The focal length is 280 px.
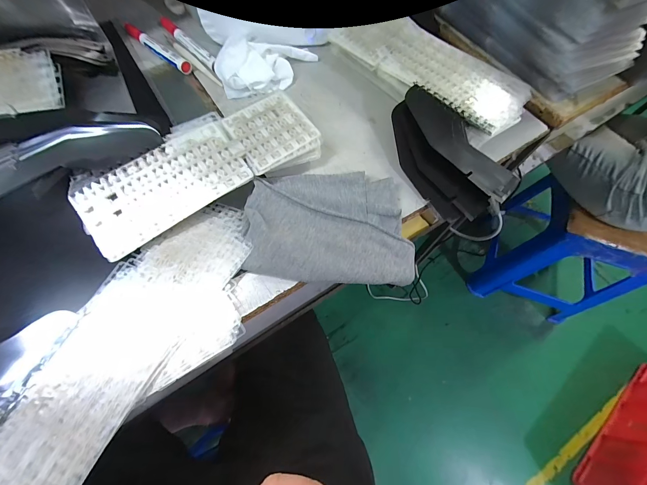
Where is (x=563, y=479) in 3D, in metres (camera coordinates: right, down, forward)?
(0.777, 0.769, 0.911)

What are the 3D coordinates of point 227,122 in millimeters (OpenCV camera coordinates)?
(-106, -133, 311)

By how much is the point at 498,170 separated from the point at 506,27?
236 mm

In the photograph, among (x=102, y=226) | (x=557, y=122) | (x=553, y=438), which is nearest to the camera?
(x=102, y=226)

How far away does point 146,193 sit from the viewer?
27.4 centimetres

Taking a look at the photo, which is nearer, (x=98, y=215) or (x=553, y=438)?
(x=98, y=215)

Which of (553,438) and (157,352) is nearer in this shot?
(157,352)

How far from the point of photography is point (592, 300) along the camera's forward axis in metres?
0.950

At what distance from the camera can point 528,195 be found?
3.189ft

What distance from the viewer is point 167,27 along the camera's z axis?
0.434 metres

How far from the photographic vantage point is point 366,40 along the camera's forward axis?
1.182ft

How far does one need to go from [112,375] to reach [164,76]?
1.275 ft

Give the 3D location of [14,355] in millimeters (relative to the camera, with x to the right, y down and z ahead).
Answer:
(-242, 89, 220)

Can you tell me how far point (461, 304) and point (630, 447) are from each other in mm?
627

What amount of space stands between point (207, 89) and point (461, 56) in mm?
329

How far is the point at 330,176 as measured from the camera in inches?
12.36

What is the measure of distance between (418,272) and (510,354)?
0.560 metres

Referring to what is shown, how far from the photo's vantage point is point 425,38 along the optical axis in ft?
1.157

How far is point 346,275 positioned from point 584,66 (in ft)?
1.218

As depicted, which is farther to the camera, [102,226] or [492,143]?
[492,143]

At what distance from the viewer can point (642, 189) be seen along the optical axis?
0.623 meters

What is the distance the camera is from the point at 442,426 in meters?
0.980

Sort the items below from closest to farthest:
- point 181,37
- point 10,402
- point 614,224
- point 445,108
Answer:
point 10,402, point 445,108, point 181,37, point 614,224
